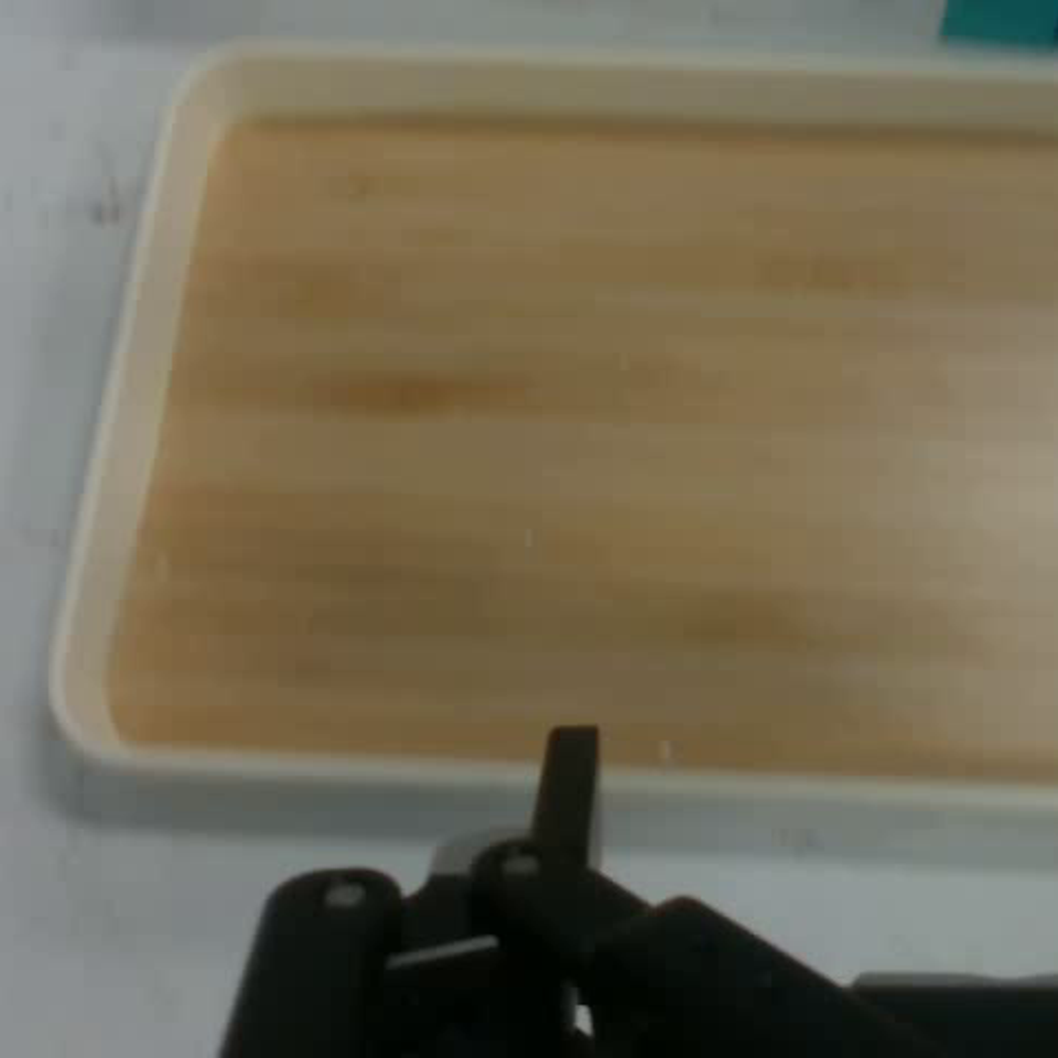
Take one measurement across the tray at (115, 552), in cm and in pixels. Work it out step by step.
Real size ≈ 19.4 cm
Opposite edges: (708, 810), (719, 62)
Size in pixels = sqrt((719 - 708)^2 + (810 - 62)^2) = 748 px
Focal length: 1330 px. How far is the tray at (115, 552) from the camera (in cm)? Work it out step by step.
Depth = focal length * real size / size in pixels = 1330 * 19.4 / 748 = 34.5 cm
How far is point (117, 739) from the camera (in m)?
0.308
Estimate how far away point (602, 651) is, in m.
0.315
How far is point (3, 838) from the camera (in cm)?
30.1
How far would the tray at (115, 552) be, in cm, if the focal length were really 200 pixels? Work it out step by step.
Depth = focal length * real size / size in pixels = 200 * 19.4 / 748 = 5.2 cm
